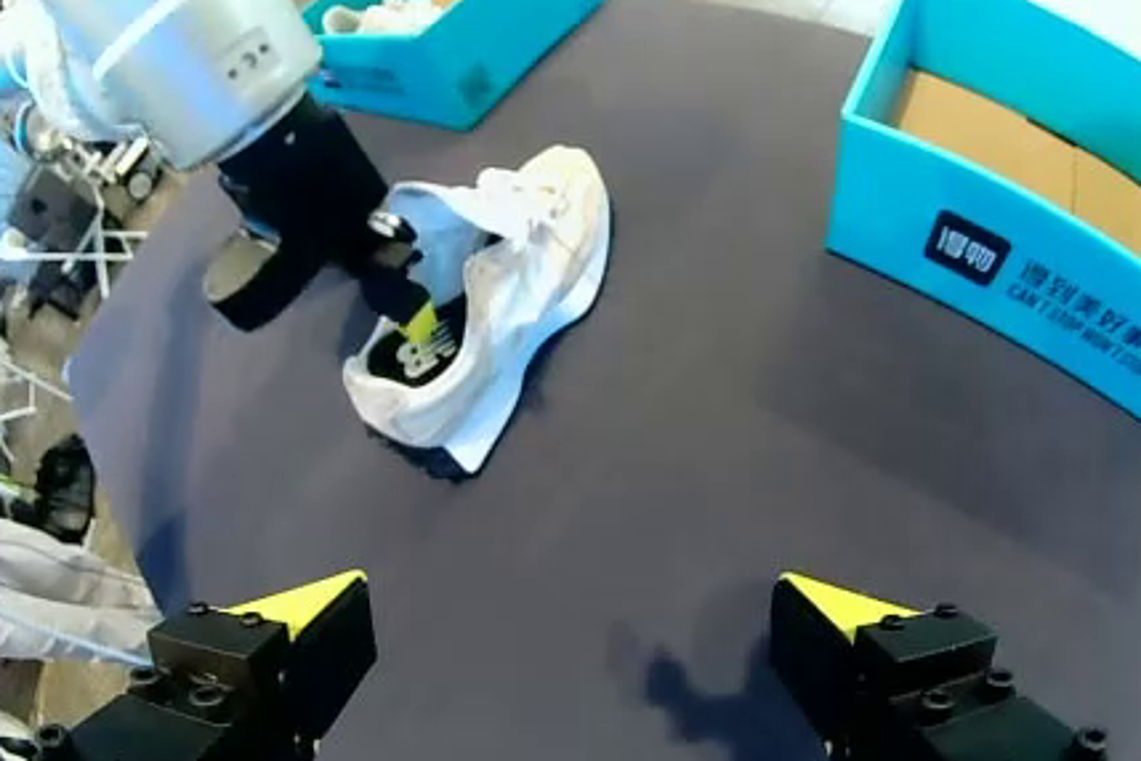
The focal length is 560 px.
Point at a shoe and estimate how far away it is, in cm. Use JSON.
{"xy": [511, 264], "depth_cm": 37.5}
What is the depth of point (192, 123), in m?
0.185
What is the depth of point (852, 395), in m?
0.363
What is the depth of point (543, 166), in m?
0.441
